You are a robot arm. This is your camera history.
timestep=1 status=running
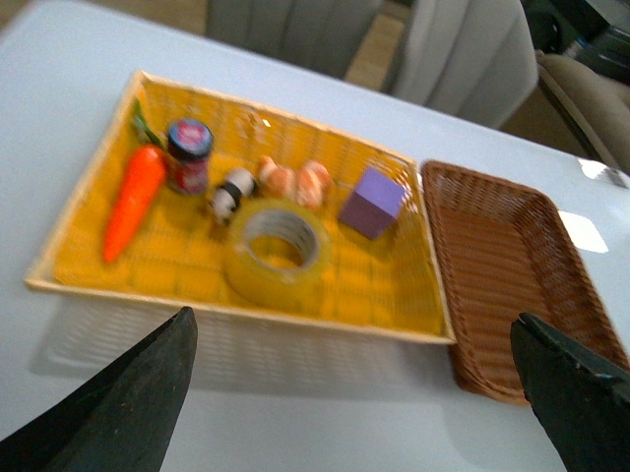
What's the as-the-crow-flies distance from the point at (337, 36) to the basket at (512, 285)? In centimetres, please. 72.2
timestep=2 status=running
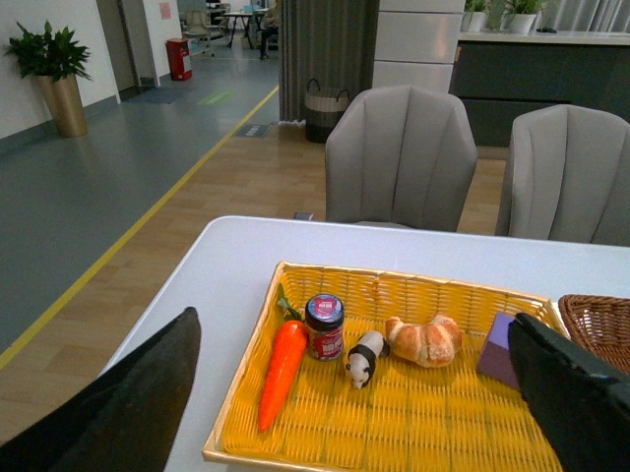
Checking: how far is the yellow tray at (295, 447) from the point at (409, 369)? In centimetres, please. 17.2
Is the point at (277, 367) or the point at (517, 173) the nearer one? point at (277, 367)
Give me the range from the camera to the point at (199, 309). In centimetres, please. 61.2
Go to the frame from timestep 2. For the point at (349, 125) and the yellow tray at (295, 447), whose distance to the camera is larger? point at (349, 125)
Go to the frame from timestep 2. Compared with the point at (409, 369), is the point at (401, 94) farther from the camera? Yes
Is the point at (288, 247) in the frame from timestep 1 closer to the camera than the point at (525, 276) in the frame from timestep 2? Yes
